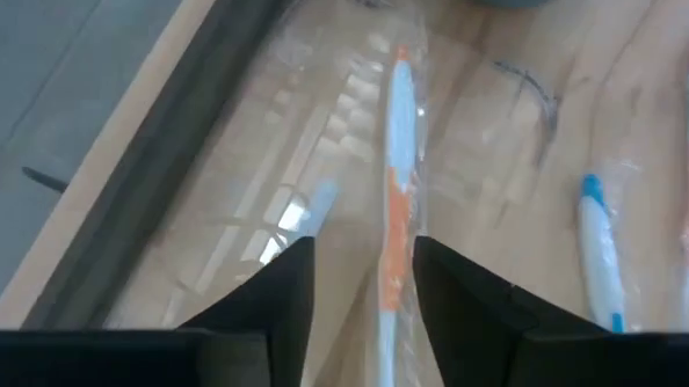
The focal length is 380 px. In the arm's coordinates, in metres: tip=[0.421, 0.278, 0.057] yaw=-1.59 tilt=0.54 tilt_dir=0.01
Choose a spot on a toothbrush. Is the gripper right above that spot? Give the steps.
Toothbrush: pixel (606, 294)
Spot straight below the gripper: (362, 250)
Gap right in the image ≈ 0.107 m
Gap up in the image ≈ -0.021 m
Image right, in the arm's axes = (cos(yaw), sin(yaw)) = (cos(-1.59), sin(-1.59)) = (-0.019, -1.000)
Image up, in the arm's axes = (-sin(yaw), cos(yaw)) = (1.000, -0.019)
Move = gap right * image right + gap up * image up = 0.107 * (-0.019, -1.000) + (-0.021) * (1.000, -0.019) = (-0.023, -0.107) m
New position = tip + move = (0.421, 0.278) + (-0.023, -0.107) = (0.398, 0.171) m
Length of the move = sqrt((-0.023)^2 + (-0.107)^2) = 0.109 m
Lined up (within 0.02 m)? 0.109 >= 0.02, so no
